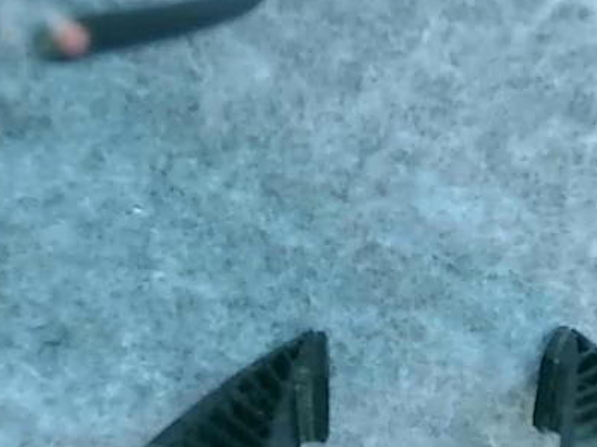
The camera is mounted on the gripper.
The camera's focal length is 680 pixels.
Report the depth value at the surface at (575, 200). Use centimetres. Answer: Around 10.9 cm.
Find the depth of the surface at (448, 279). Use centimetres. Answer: Around 11.4 cm.
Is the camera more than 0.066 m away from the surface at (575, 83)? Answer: Yes.
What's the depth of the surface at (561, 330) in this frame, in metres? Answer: Around 0.110 m.
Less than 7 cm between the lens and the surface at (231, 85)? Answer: No.
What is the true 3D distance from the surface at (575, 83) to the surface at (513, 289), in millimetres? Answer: Around 36 mm.
